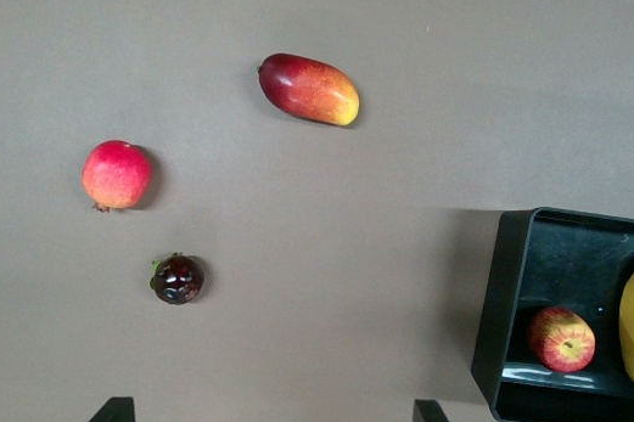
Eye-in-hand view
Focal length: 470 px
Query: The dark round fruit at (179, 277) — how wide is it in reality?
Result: 6.0 cm.
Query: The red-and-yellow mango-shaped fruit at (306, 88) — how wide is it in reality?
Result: 6.3 cm.
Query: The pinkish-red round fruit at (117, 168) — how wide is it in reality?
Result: 7.6 cm.
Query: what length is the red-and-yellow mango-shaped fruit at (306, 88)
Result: 11.5 cm.
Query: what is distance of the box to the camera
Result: 59.6 cm.
